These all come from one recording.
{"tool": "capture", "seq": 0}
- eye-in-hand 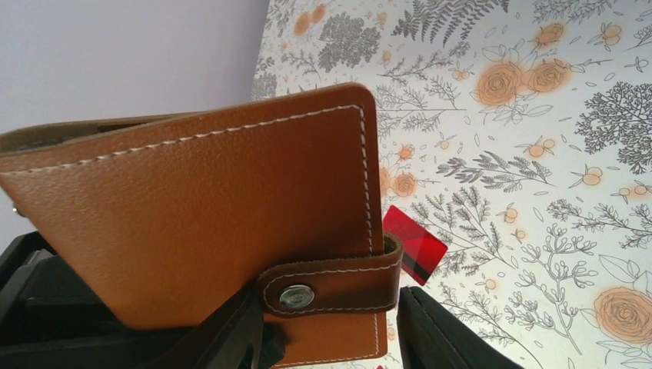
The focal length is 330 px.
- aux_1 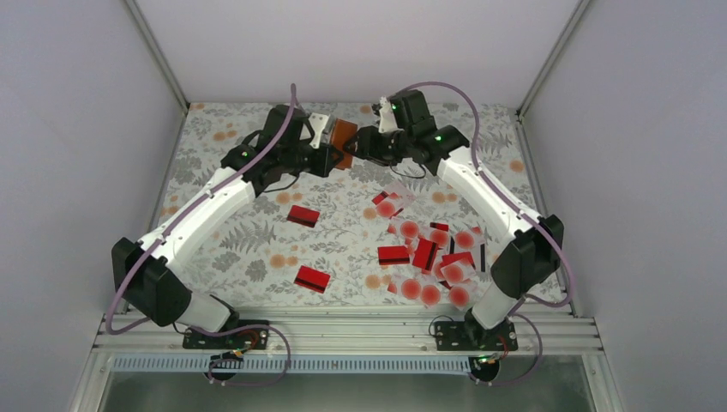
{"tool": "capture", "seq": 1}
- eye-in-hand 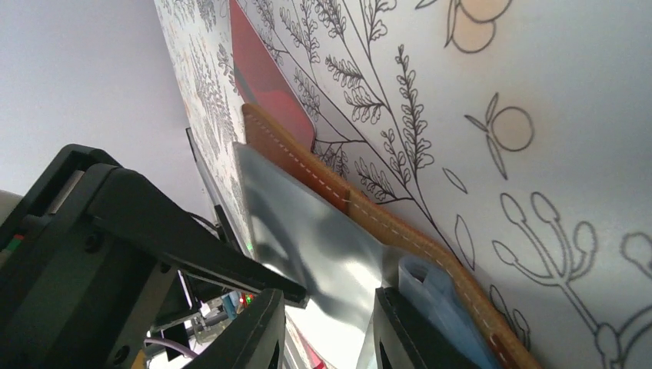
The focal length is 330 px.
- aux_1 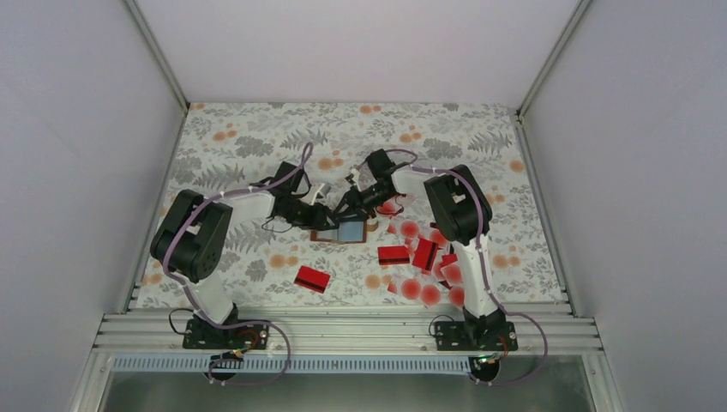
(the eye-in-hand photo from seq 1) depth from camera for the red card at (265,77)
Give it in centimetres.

13.9 cm

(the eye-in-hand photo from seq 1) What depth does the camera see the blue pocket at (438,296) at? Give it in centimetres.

7.0 cm

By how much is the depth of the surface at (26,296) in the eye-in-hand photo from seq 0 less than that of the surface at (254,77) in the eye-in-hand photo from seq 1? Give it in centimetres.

5.0 cm

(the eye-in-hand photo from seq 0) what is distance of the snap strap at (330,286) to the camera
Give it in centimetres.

8.6 cm

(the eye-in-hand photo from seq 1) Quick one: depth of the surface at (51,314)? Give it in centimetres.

10.3 cm

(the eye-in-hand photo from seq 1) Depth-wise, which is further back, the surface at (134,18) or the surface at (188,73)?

the surface at (134,18)

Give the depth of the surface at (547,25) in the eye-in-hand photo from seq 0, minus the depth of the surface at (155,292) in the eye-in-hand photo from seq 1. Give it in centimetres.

15.2 cm

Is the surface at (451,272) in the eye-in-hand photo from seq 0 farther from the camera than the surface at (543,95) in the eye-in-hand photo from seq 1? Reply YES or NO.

YES

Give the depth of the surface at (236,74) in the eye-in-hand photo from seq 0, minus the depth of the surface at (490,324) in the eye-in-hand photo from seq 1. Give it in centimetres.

61.5 cm

